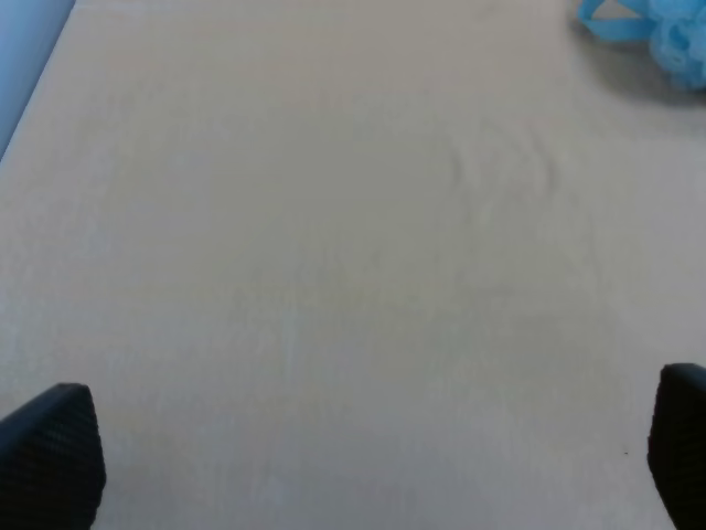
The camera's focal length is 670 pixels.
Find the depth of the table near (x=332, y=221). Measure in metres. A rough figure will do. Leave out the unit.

0.44

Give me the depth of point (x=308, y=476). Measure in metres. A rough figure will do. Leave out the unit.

0.35

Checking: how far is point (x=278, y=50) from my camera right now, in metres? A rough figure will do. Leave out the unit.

0.53

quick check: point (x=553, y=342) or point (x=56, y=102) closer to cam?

point (x=553, y=342)

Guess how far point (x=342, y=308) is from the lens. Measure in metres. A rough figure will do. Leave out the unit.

0.41

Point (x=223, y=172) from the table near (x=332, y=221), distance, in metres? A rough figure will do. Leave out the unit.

0.09

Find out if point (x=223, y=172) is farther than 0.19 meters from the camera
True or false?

True.

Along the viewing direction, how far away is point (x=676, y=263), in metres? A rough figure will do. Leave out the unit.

0.43

